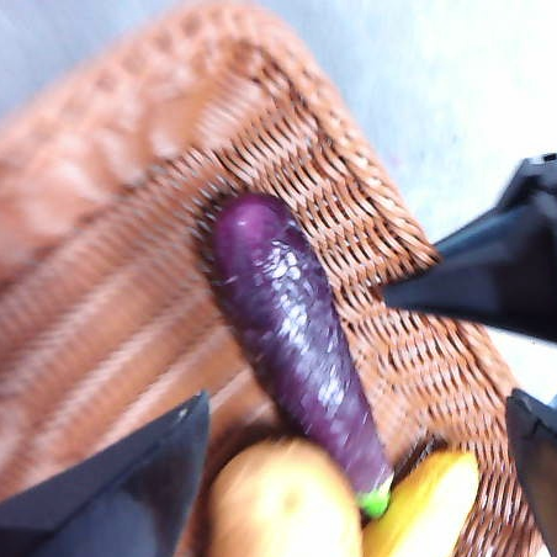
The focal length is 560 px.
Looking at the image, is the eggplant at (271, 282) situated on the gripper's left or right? Left.
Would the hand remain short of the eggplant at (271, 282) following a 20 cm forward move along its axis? Nope.
